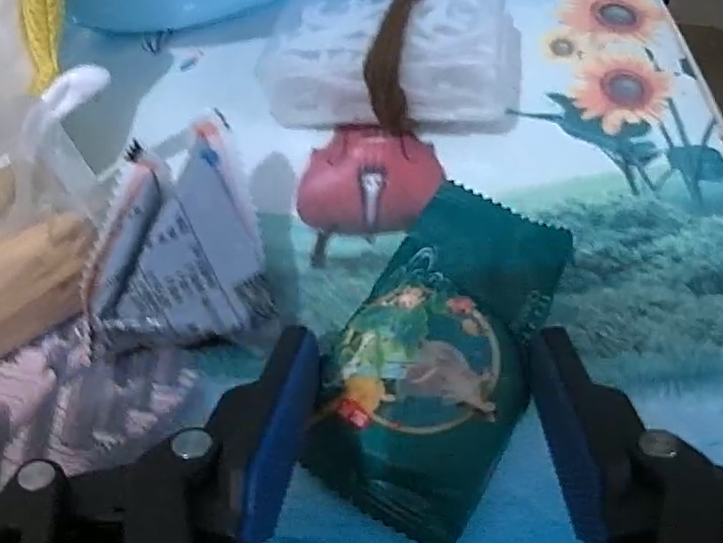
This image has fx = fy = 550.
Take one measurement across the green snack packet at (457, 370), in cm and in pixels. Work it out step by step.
Physical size ≈ 4.3 cm
Edges: (351, 317), (525, 404)
Apparent size = √((525 − 351)² + (404 − 317)²) = 195 px
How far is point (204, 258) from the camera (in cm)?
12.3
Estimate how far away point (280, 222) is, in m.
0.16
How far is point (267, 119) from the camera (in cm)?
18.4
